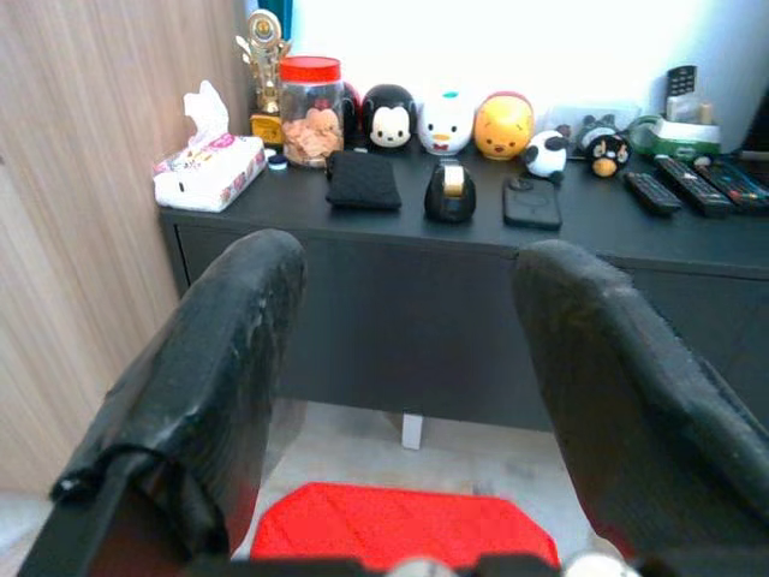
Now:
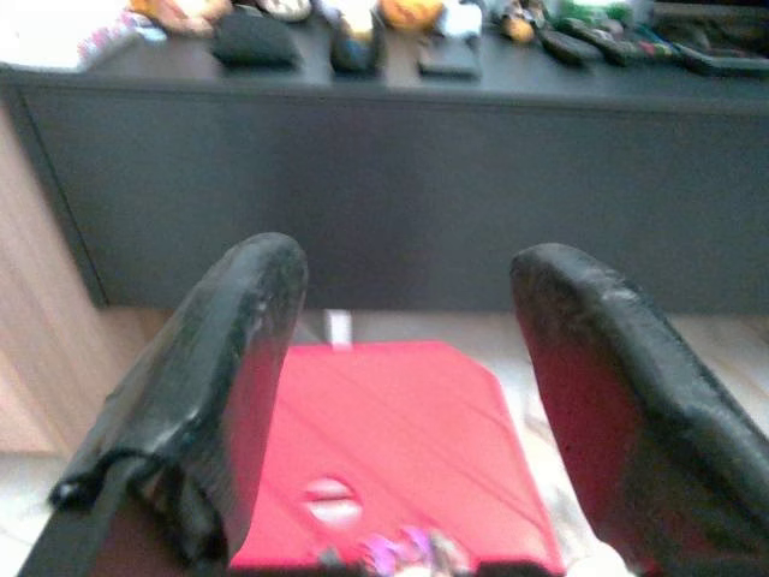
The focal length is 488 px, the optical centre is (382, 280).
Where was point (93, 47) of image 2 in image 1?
[233, 191]
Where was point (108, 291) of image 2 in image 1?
hidden
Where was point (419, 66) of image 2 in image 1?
[504, 217]
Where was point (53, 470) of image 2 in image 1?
hidden
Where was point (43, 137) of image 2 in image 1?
[186, 259]
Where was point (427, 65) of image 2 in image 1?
[511, 217]
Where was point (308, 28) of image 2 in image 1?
[408, 153]
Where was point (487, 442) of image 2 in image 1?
out of view
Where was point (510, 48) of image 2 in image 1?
[592, 187]
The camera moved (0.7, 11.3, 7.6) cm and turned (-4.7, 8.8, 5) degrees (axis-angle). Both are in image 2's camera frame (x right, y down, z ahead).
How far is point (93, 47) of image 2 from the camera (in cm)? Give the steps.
In image 1: (233, 191)
Lens distortion: small
Corrected for the turn = (233, 191) rotated by (4.7, -8.8, -5) degrees = (133, 160)
Parallax in y = 160 - 47 = 113 px
Pixels from centre = 160 - 280 = -120 px
Depth = (focal length · move down - pixels from centre · move ahead) / parallax = (488 · 11.3 - (-120) · 7.6) / 113 = (5514.4 - (-912)) / 113 = 6426.4 / 113 = 56.9 cm
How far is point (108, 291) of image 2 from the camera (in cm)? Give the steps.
In image 1: hidden, so can't triangulate
Estimated depth ≈ 72.4 cm
